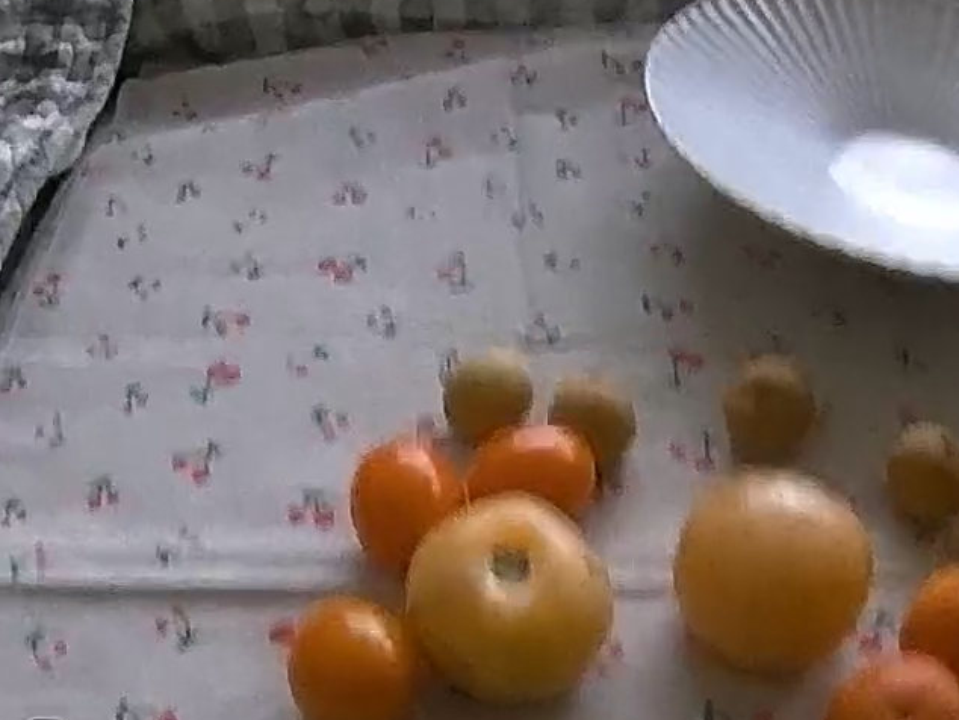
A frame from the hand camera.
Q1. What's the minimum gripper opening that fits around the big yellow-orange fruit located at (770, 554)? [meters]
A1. Around 0.051 metres

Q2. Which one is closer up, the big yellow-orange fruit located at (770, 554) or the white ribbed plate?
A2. The big yellow-orange fruit

